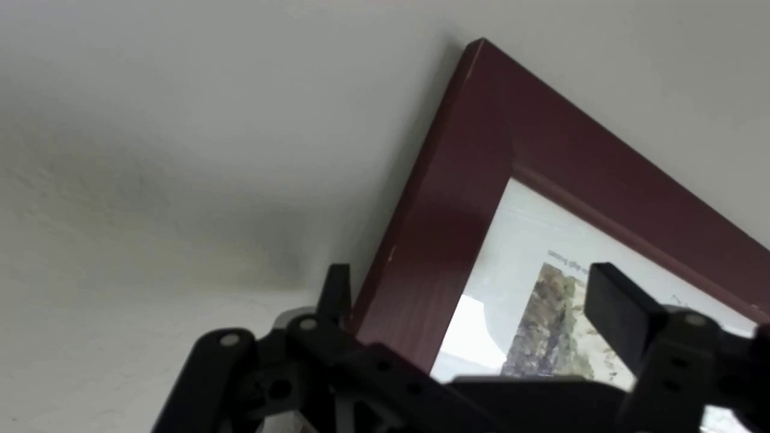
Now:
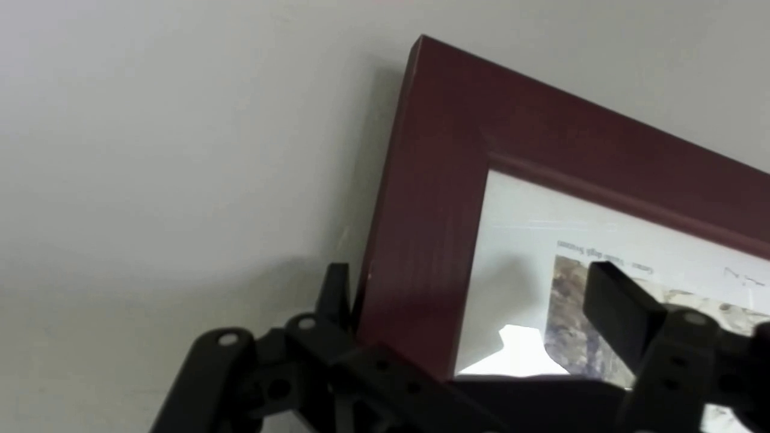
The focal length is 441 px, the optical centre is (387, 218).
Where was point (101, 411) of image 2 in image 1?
[206, 316]
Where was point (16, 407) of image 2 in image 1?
[135, 295]
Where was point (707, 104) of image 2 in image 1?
[748, 172]
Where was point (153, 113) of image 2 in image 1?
[309, 51]
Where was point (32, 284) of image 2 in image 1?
[169, 188]
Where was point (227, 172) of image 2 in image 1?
[359, 128]
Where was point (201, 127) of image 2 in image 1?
[348, 77]
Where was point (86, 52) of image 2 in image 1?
out of view
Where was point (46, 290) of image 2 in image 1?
[180, 196]
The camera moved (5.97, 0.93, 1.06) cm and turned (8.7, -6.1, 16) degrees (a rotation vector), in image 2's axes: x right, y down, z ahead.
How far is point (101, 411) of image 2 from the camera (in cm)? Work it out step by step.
Same point in image 1: (206, 316)
Lens distortion: small
Corrected for the turn = (206, 316) rotated by (-8.7, 6.1, -16) degrees = (294, 425)
Shift in x = 294 - 101 = 193 px
Pixels from centre = 294 - 387 = -93 px
Depth = (focal length * move right - pixels from centre * move ahead) / shift = (441 * 5.97 - (-93) * 1.06) / 193 = (2632.77 - (-98.58)) / 193 = 2731.35 / 193 = 14.2 cm
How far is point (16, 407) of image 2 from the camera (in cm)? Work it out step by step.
Same point in image 1: (135, 295)
Lens distortion: small
Corrected for the turn = (135, 295) rotated by (-8.7, 6.1, -16) degrees = (222, 421)
Shift in x = 222 - 16 = 206 px
Pixels from centre = 222 - 387 = -165 px
Depth = (focal length * move right - pixels from centre * move ahead) / shift = (441 * 5.97 - (-165) * 1.06) / 206 = (2632.77 - (-174.9)) / 206 = 2807.67 / 206 = 13.6 cm
